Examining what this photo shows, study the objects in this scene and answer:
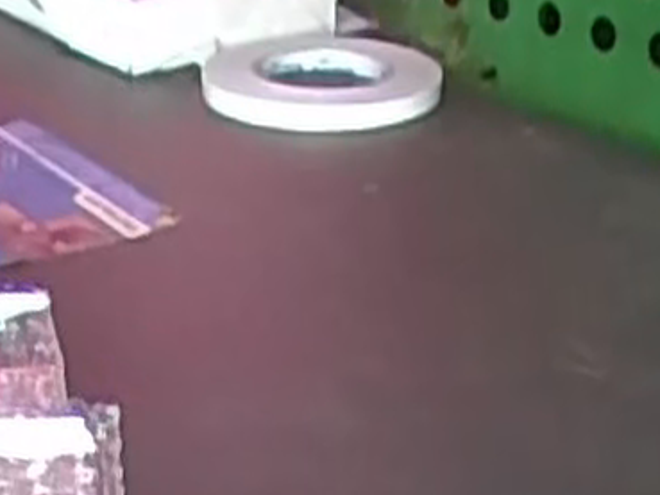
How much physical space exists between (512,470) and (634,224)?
0.217 m

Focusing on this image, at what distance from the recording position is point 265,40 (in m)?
0.850

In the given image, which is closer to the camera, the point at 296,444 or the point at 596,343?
the point at 296,444

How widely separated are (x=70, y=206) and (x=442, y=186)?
17.8 cm

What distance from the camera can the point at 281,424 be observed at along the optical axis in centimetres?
45.8

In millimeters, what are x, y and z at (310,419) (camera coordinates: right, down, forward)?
(-6, 56, 462)

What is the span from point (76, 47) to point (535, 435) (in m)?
0.476

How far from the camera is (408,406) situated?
1.594 ft

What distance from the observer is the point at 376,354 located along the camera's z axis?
51.6 cm

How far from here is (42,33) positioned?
865mm

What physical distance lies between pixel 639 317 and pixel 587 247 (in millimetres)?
66

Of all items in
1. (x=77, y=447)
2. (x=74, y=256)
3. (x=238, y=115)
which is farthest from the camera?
(x=238, y=115)

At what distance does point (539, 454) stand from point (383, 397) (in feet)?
0.207

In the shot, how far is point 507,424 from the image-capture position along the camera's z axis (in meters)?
0.476

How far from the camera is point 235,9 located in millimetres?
836

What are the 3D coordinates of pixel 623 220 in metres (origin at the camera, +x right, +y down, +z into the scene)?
(0.131, -0.012, 0.633)

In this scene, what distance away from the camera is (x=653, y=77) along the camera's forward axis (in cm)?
94.9

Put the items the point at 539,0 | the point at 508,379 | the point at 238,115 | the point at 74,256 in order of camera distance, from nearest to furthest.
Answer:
the point at 508,379
the point at 74,256
the point at 238,115
the point at 539,0

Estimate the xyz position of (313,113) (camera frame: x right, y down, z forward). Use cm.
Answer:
(-0.8, -7.1, 75.0)

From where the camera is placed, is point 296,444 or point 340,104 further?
point 340,104

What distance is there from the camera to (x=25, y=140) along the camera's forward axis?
0.699 metres

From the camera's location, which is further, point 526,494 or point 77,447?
point 526,494

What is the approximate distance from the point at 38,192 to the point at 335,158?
0.516 feet
